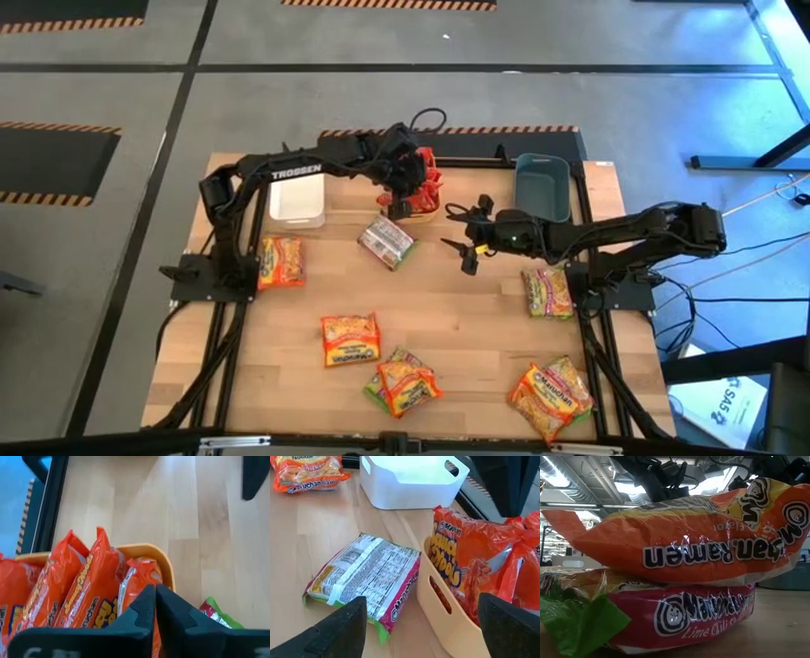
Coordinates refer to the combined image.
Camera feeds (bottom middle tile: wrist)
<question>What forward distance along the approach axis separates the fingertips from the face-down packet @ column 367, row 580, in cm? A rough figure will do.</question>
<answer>It's 15cm.</answer>
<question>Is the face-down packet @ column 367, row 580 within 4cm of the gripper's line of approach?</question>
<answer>No.</answer>
